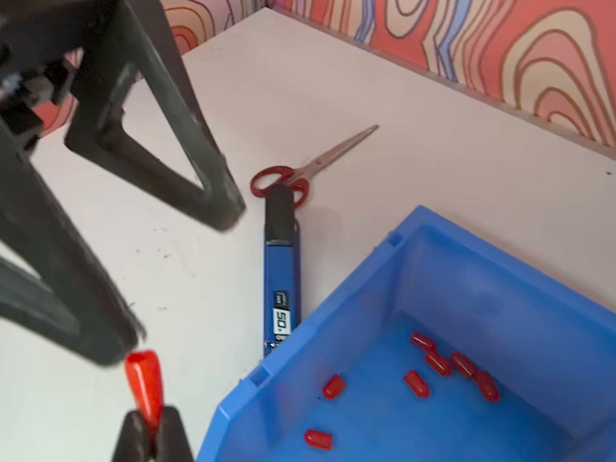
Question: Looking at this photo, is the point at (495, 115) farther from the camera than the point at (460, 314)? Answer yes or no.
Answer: Yes

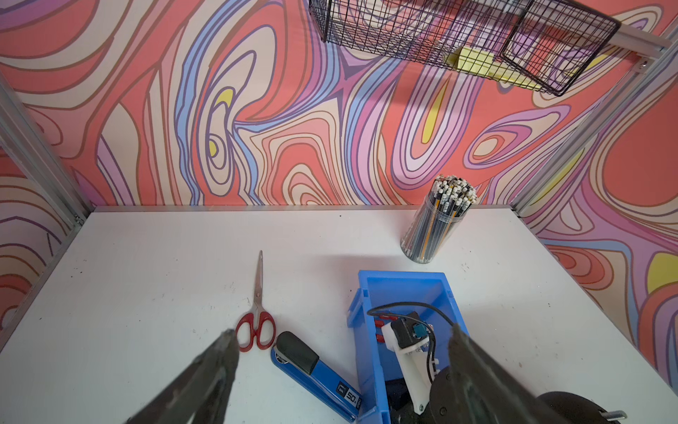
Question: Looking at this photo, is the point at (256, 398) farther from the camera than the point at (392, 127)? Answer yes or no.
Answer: No

